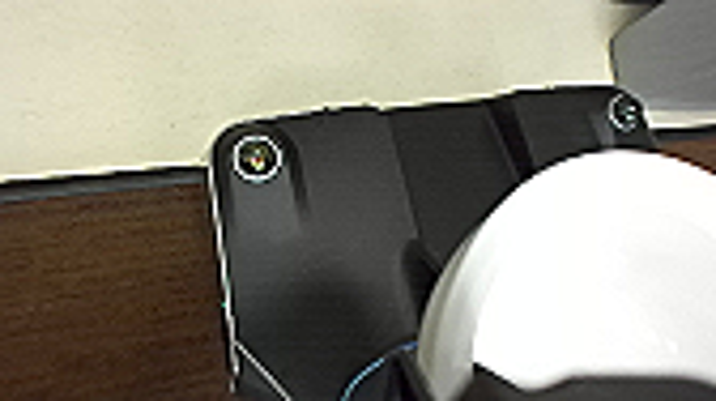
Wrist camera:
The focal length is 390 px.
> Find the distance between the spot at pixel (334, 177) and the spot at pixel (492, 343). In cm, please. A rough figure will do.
34 centimeters
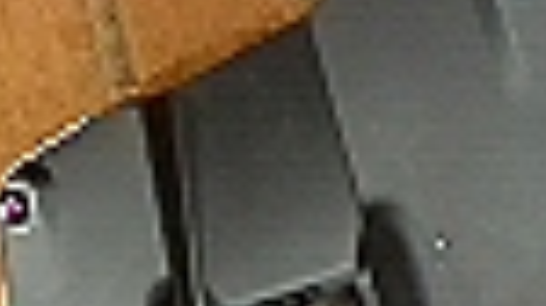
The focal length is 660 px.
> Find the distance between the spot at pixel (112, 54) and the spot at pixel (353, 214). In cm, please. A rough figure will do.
59 centimeters
